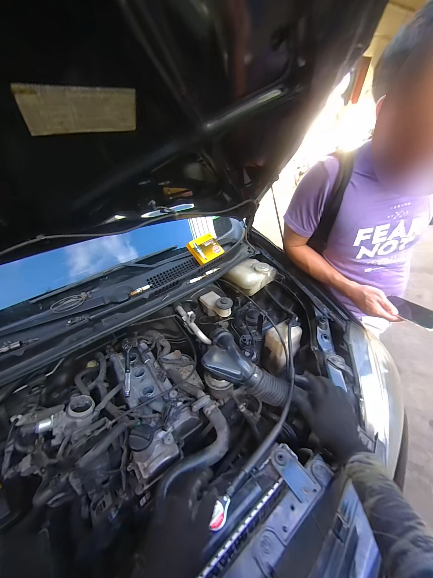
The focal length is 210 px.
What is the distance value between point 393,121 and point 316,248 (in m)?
0.348

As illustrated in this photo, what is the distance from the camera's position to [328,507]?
0.408 metres

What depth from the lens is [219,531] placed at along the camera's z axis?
0.375 metres

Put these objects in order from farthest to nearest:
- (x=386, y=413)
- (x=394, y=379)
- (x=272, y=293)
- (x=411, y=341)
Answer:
(x=411, y=341)
(x=272, y=293)
(x=394, y=379)
(x=386, y=413)

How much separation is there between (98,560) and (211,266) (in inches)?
35.61

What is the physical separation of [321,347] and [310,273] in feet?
0.817

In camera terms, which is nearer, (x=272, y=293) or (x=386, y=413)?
(x=386, y=413)

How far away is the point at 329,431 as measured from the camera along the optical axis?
0.450 metres

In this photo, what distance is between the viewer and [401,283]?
70.9cm

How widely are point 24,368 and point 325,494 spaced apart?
69.9cm

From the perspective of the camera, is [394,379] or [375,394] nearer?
[375,394]

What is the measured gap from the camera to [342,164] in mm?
536

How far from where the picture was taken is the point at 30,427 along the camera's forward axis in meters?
0.521

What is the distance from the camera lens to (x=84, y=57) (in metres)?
0.317

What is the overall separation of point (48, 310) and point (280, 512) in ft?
2.232

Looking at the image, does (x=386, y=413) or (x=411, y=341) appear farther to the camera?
(x=411, y=341)

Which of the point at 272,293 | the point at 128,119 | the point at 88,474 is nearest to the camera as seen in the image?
the point at 128,119

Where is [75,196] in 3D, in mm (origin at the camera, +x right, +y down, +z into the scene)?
(-270, -177, 403)

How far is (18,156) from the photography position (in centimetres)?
28.9

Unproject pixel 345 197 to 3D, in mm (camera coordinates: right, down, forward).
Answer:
(347, -246, 566)

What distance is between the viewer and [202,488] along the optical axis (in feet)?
1.297

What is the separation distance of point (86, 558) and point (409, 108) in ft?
4.543

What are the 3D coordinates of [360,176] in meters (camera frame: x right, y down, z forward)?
(0.380, -0.297, 0.554)
